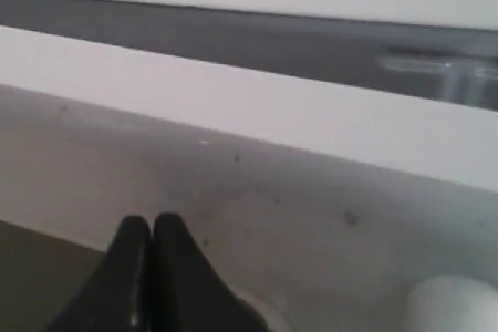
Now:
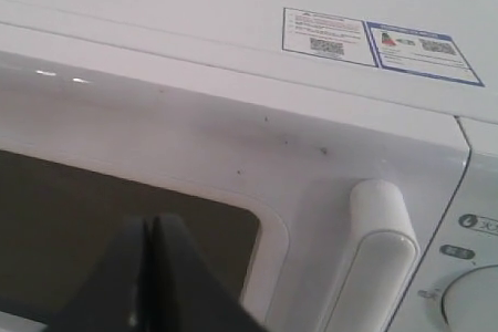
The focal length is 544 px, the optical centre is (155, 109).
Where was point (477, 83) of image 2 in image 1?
out of view
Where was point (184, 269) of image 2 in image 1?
on the gripper
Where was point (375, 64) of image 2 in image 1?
out of view
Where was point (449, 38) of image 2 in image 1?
out of view
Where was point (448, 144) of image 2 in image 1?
out of view
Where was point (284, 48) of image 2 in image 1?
out of view
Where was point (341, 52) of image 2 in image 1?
out of view
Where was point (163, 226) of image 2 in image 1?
on the gripper
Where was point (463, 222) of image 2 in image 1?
out of view
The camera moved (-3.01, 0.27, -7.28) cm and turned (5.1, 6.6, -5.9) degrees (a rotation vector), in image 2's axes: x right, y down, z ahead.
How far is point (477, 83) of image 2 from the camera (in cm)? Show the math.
Same point in image 1: out of view, so can't triangulate
Depth by eye ≈ 25.4 cm
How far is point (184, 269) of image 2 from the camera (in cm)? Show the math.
Same point in image 1: it moves with the camera, so can't triangulate
Depth by eye ≈ 9.1 cm
